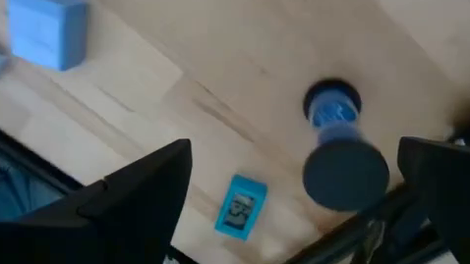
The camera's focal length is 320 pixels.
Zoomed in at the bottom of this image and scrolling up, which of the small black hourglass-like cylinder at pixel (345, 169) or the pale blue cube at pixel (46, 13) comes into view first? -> the small black hourglass-like cylinder
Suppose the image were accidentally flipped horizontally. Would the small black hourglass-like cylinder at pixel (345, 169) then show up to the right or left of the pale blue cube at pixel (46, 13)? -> left
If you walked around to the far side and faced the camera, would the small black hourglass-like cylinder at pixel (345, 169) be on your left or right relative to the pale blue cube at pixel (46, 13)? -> left
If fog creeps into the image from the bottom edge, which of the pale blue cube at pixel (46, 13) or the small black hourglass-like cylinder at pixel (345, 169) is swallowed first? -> the small black hourglass-like cylinder
